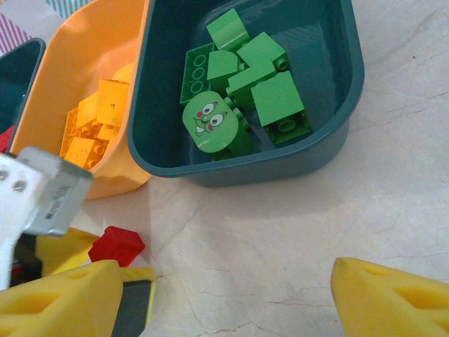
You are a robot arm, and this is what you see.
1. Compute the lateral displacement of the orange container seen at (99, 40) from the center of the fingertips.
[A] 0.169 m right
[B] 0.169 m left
[B]
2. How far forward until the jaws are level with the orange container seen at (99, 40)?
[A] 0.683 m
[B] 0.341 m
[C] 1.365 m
[B]
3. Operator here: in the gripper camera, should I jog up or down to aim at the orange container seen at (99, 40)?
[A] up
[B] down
[A]
